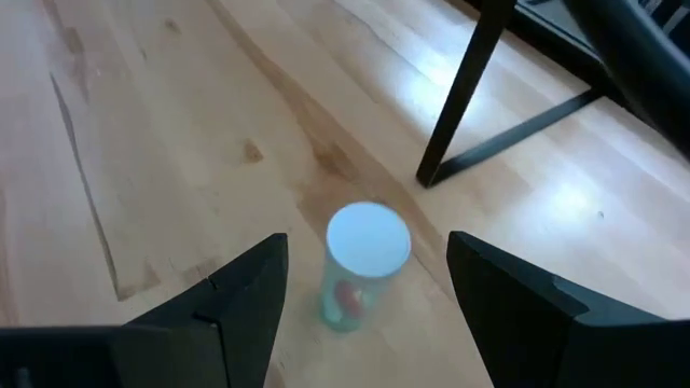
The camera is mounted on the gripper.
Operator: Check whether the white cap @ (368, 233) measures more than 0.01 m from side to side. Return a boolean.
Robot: True
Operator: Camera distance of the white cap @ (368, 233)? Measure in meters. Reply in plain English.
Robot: Maybe 0.106 m.
